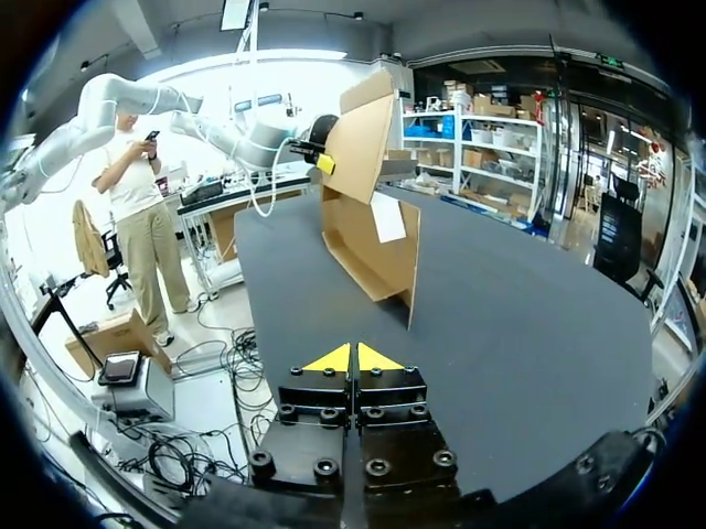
**how far away is the spot at pixel (355, 268) from the camera in this shot
Tell me briefly.**
The spot at pixel (355, 268) sits about 396 millimetres away.

**In this picture, how far from the camera is the spot at pixel (373, 125)? Tell me briefly.**
Estimated at 248 millimetres.

**I want to know how far the spot at pixel (195, 227) is from the camera. Tell me briefly.**
It's roughly 2258 millimetres from the lens.

**quick q: the spot at pixel (341, 166) farther from cam than the spot at pixel (435, 158)?**
no

